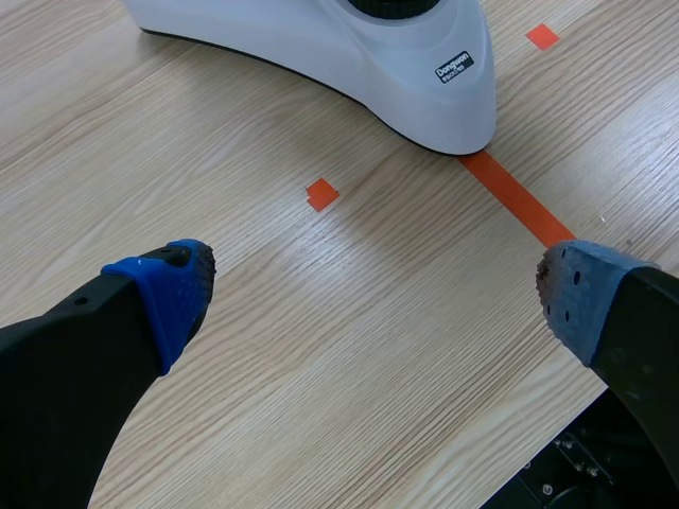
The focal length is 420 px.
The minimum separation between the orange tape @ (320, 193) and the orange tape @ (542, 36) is 19.7cm.
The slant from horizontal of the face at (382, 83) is 76°.
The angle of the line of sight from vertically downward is 19°.
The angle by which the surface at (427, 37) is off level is 33°.
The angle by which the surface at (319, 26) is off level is 46°.
